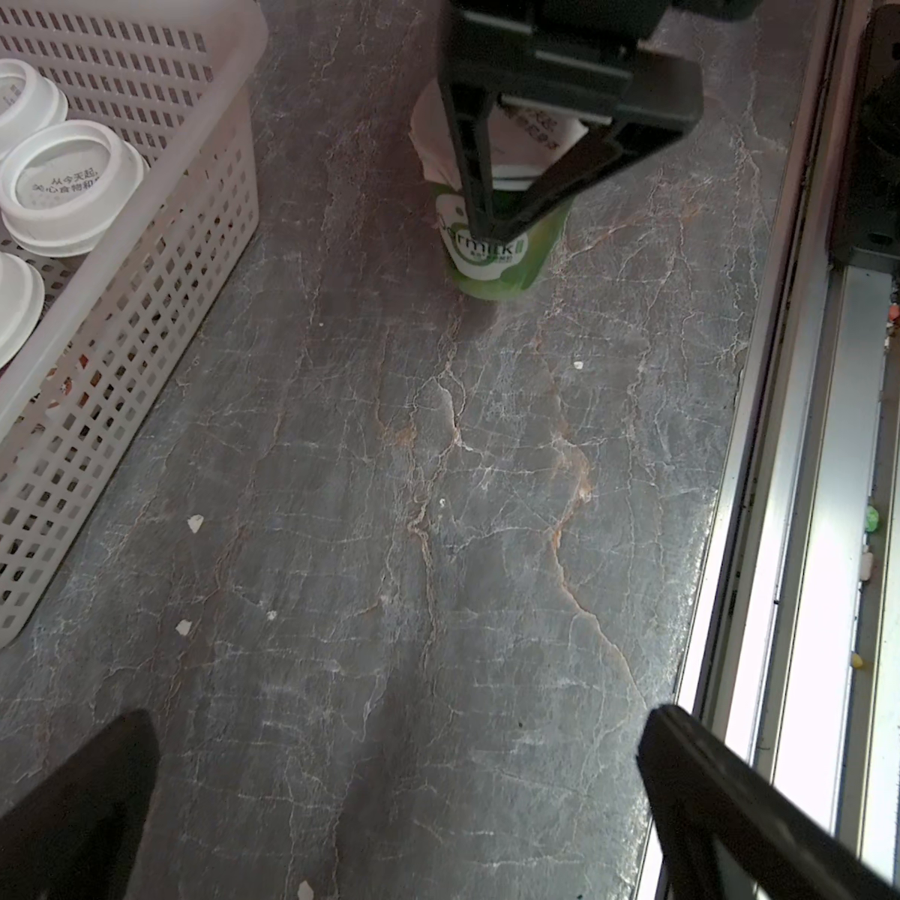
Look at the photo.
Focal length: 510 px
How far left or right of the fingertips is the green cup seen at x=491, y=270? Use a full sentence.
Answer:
The side offset from the fingertips to the green cup seen at x=491, y=270 works out to 4.0 cm to the right.
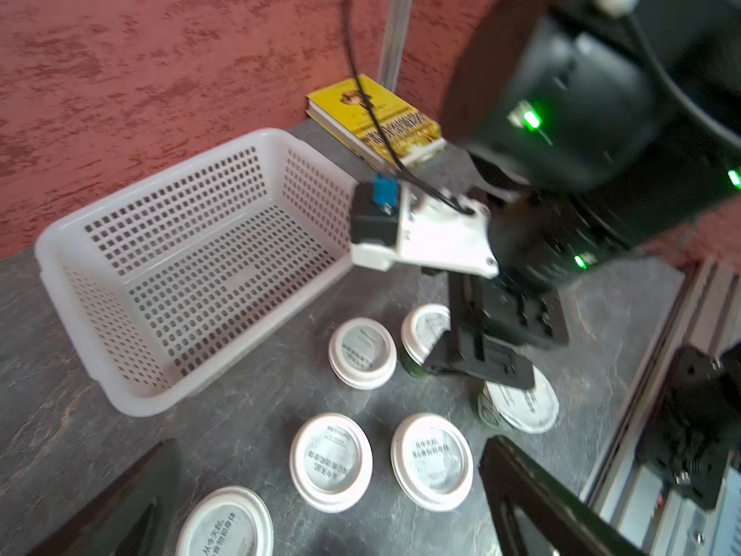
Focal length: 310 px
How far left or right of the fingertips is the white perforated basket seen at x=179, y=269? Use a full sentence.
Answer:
The side offset from the fingertips to the white perforated basket seen at x=179, y=269 works out to 22.2 cm to the left.
